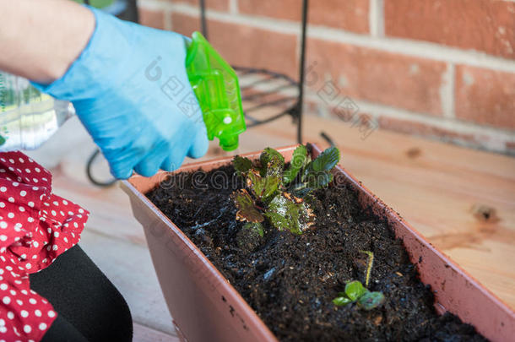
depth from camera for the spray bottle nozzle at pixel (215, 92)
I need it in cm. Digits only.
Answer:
62.0
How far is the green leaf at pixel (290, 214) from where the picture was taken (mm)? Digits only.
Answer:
586
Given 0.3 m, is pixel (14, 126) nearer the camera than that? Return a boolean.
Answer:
False
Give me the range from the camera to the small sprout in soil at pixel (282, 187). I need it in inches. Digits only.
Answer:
24.3
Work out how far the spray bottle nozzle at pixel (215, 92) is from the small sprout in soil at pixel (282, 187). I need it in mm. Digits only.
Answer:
91
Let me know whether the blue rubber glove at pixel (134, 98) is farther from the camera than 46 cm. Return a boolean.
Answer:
True
